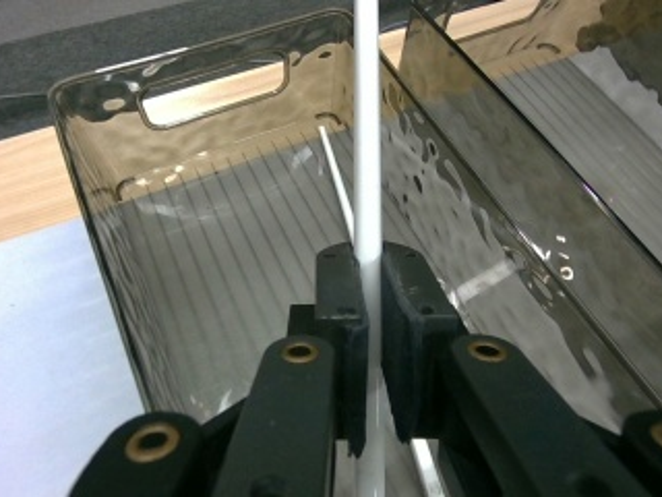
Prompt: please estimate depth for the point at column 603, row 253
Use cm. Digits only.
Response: 19.7

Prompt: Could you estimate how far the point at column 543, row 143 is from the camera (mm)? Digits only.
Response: 204

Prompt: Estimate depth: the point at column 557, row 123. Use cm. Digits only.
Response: 31.3

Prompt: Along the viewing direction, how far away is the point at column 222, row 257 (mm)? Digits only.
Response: 246

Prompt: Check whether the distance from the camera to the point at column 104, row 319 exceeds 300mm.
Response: nope

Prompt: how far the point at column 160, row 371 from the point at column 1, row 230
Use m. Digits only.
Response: 0.152

